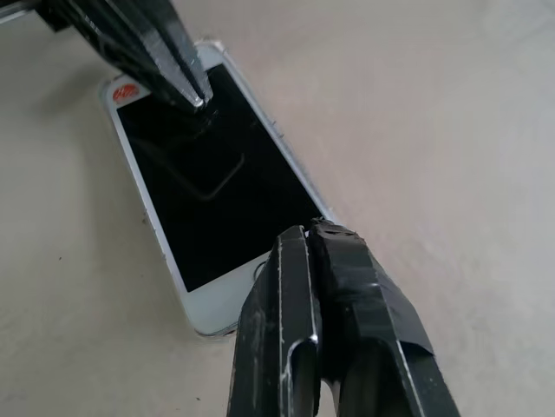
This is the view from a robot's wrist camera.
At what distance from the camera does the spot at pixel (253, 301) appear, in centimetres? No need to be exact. 7 centimetres
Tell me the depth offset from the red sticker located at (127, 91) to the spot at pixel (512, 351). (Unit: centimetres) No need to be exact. -5 centimetres
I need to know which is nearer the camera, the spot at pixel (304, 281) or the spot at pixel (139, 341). the spot at pixel (304, 281)
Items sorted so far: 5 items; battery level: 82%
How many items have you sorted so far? I have sorted 5 items so far.
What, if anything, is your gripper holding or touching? Nothing is held; it may be touching the phone
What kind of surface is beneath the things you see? A plain, pale beige surface
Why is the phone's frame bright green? It isn't green; the frame is white
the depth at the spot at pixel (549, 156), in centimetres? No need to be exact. 14 centimetres
